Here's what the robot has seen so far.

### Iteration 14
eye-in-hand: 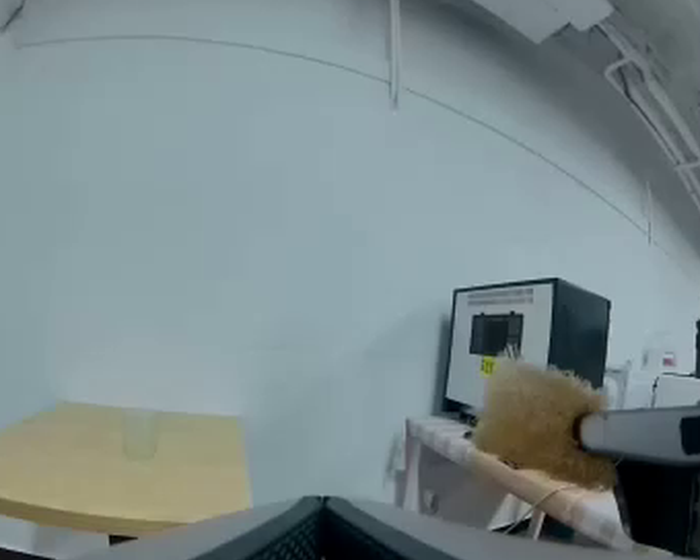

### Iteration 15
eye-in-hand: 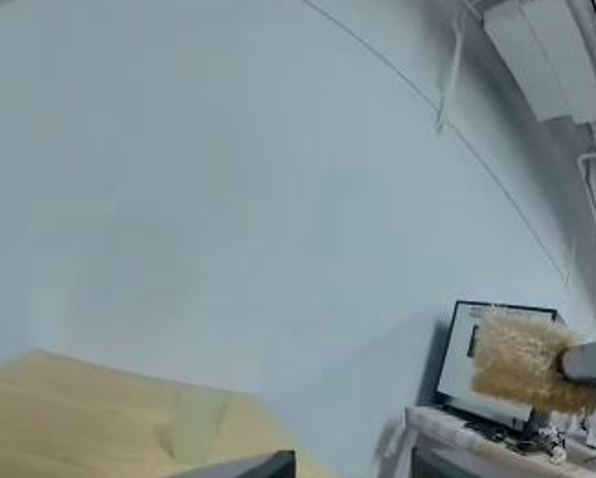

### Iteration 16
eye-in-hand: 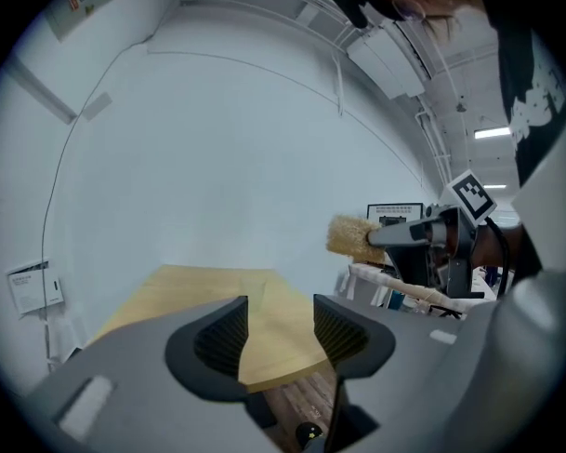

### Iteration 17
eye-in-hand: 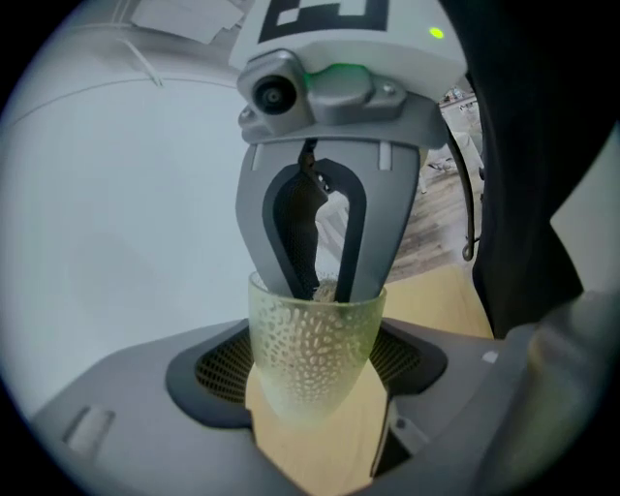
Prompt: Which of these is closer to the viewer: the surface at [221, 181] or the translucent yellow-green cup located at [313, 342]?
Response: The translucent yellow-green cup located at [313, 342].

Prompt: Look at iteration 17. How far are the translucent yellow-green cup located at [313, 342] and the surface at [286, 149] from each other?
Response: Somewhere around 9.7 cm.

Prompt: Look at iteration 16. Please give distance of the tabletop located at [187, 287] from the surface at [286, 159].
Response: Somewhere around 84.1 cm.

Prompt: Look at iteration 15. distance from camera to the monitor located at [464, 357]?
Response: I'd estimate 88.4 cm.

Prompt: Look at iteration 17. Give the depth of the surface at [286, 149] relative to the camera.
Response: The camera is 7.7 cm from the surface at [286, 149].

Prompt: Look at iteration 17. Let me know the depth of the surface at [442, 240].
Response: Maybe 101.1 cm.

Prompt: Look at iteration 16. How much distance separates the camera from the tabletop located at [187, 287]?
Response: I'd estimate 42.2 cm.

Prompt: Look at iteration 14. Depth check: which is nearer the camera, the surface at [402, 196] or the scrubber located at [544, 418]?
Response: The scrubber located at [544, 418] is closest.

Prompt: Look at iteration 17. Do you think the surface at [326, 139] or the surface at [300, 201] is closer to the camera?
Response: The surface at [326, 139], by the look of it.

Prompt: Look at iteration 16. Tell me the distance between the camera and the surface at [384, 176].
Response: Maybe 133.0 cm.

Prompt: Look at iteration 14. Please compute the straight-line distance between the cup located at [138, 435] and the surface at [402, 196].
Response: I'd say 117.9 cm.

